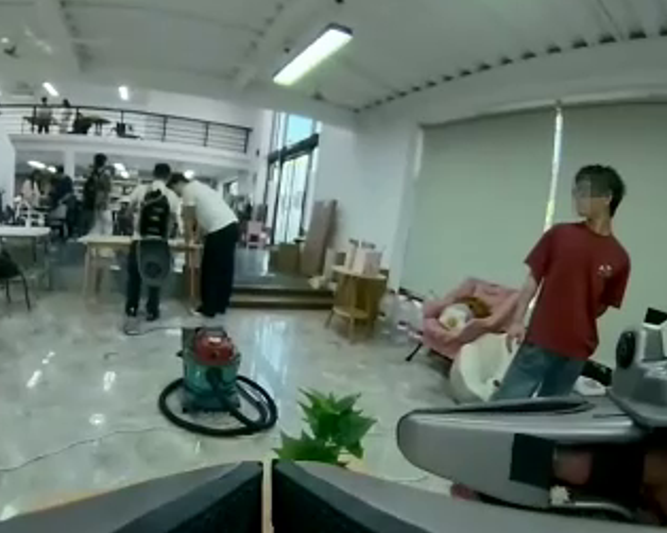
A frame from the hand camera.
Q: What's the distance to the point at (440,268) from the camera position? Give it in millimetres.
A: It's 3657 millimetres away.
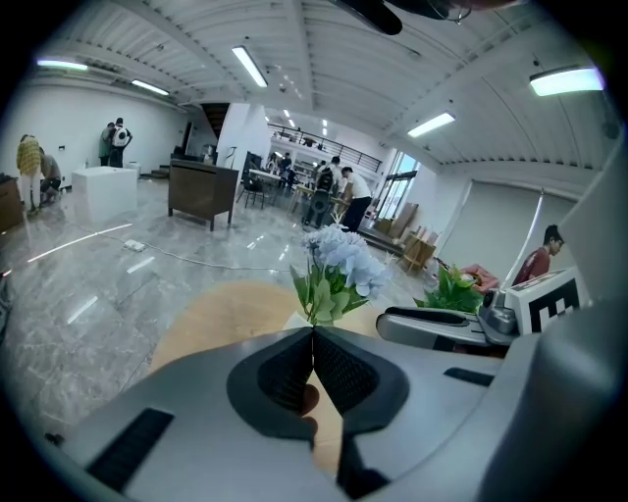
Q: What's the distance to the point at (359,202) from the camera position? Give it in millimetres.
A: It's 2865 millimetres away.
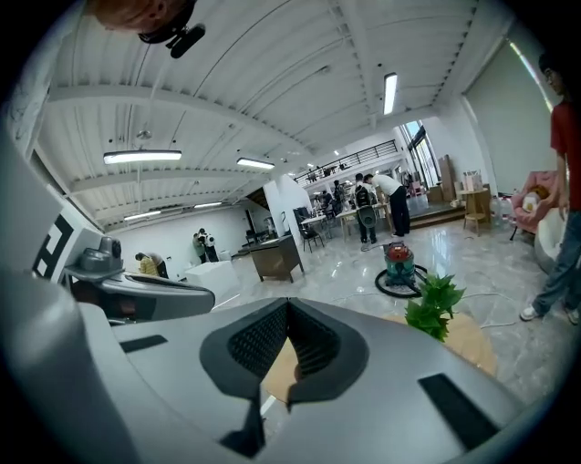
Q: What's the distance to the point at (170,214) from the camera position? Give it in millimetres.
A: It's 4111 millimetres away.
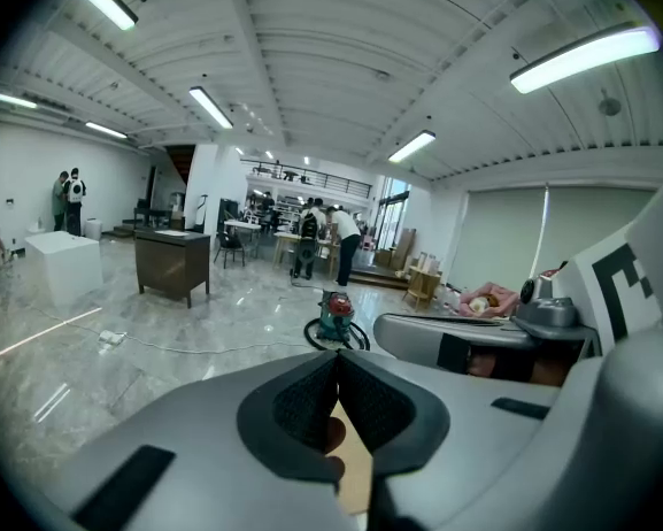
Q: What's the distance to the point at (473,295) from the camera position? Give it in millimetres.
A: It's 2154 millimetres away.
